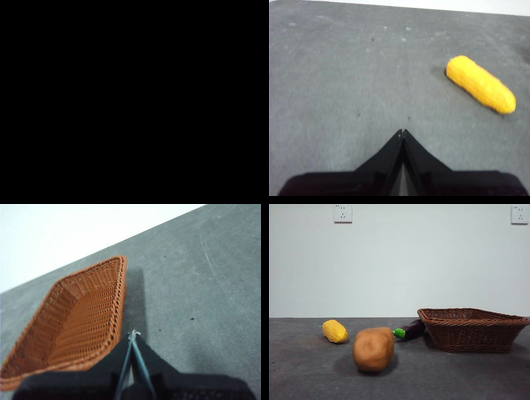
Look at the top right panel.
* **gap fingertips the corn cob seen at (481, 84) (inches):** 8
